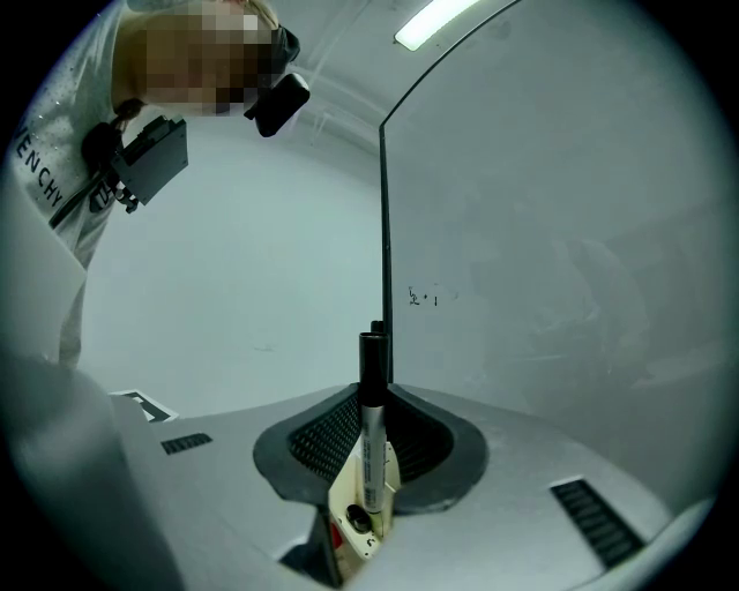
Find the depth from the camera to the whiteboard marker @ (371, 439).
9.2 centimetres
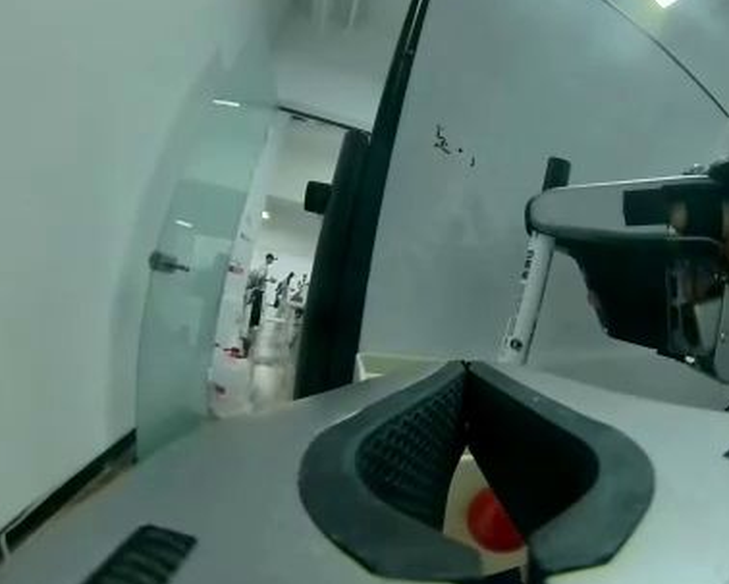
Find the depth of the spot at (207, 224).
177.0 centimetres
